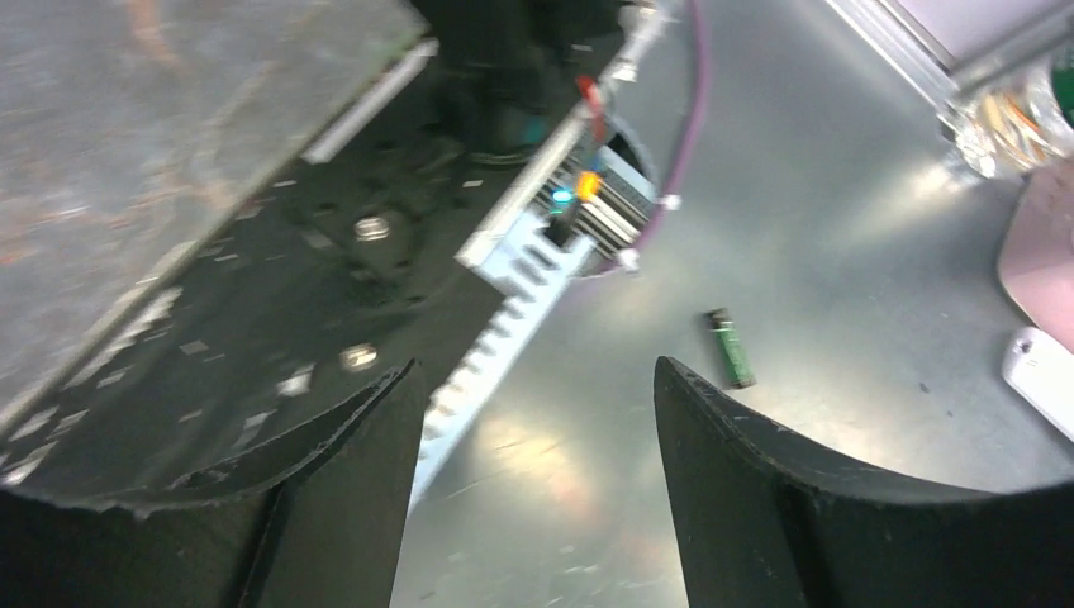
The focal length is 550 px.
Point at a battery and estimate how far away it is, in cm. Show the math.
Pixel: (721, 326)
Opposite edges: (715, 311), (745, 386)
Apparent span = sqrt((745 - 715)**2 + (386 - 311)**2) = 81 px
Real span ~ 4.3 cm
Depth = focal length * real span / apparent span = 550 * 4.3 / 81 = 29.2 cm
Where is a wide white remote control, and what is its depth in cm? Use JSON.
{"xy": [1039, 361], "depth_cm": 35.4}
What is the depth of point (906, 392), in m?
0.33
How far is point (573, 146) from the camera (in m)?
0.29
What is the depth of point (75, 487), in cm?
18.9
